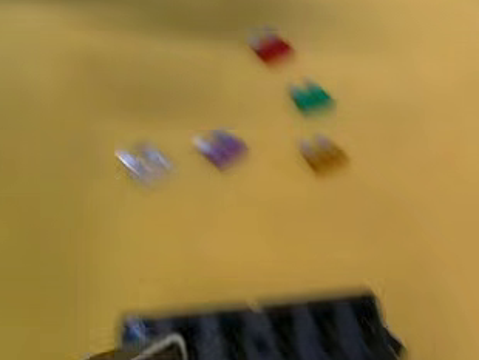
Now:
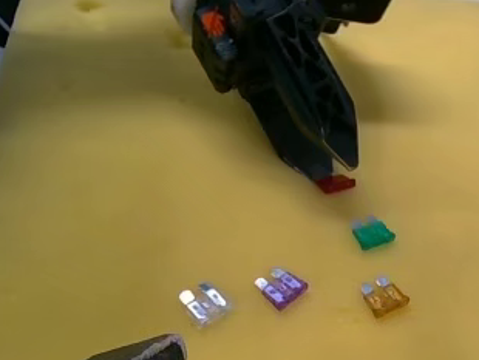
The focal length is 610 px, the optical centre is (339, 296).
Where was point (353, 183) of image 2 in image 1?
[287, 47]
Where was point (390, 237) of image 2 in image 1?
[326, 98]
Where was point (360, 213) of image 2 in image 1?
[296, 76]
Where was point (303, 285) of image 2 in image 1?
[242, 145]
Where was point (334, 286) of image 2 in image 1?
[273, 145]
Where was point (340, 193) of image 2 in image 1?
[277, 60]
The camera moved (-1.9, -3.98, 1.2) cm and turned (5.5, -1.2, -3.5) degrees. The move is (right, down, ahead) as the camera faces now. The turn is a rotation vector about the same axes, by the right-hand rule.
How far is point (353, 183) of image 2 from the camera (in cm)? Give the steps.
Match in image 1: (287, 47)
Lens distortion: small
Without the rotation = (287, 47) rotated by (-5.5, 1.2, 3.5) degrees = (314, 111)
Shift in y = 111 − 183 = -72 px
Pixels from centre = 111 − 296 = -185 px
Depth = (focal length × move down − pixels from centre × move ahead) ÷ shift = (610 × (-3.98) − (-185) × 1.2) ÷ (-72) = (-2427.8 − (-222)) ÷ (-72) = -2205.8 ÷ (-72) = 30.6 cm
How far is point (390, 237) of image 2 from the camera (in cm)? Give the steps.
Match in image 1: (326, 98)
Lens distortion: small
Without the rotation = (326, 98) rotated by (-5.5, 1.2, 3.5) degrees = (349, 161)
Shift in y = 161 − 237 = -76 px
Pixels from centre = 161 − 296 = -135 px
Depth = (focal length × move down − pixels from centre × move ahead) ÷ shift = (610 × (-3.98) − (-135) × 1.2) ÷ (-76) = (-2427.8 − (-162)) ÷ (-76) = -2265.8 ÷ (-76) = 29.8 cm
